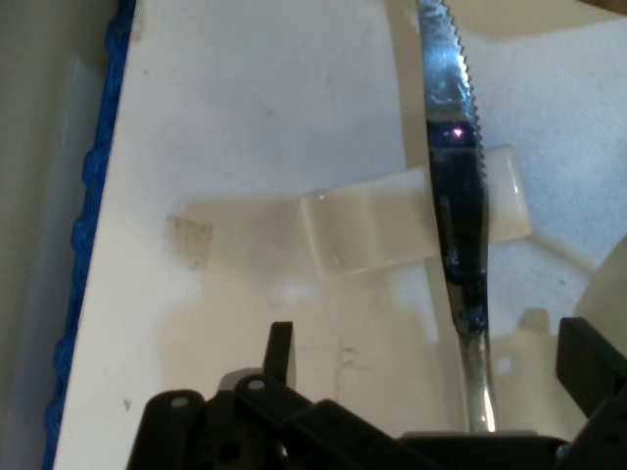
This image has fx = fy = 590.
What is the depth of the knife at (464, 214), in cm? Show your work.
True size ≈ 1.6 cm
Edge pixels: (436, 217), (487, 212)
Size in pixels = sqrt((487 - 436)^2 + (217 - 212)^2) = 51 px
Distance = focal length * true size / size in pixels = 590 * 1.6 / 51 = 18.5 cm
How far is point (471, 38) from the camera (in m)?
0.209
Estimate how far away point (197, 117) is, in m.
0.226
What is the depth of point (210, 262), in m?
0.228
